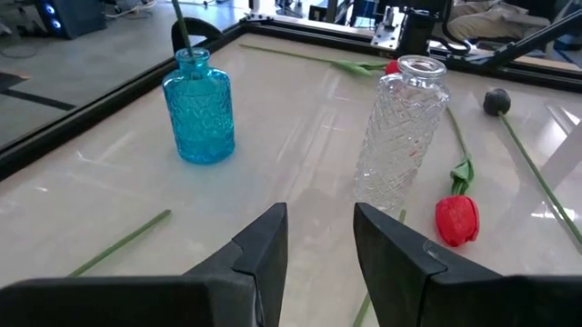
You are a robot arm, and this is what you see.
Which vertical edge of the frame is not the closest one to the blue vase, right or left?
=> right
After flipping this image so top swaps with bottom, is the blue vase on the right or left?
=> left
